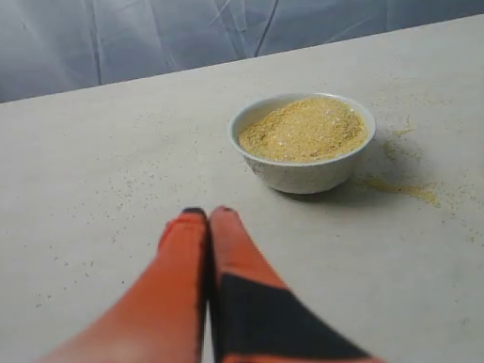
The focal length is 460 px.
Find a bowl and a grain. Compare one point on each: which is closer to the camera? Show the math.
Bowl: pixel (285, 176), depth ≈ 36.6 cm
Grain: pixel (312, 129), depth ≈ 40.9 cm
Depths: 36.6 < 40.9
Answer: bowl
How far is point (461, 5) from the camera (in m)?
0.794
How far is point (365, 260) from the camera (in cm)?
33.5
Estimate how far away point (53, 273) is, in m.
0.374
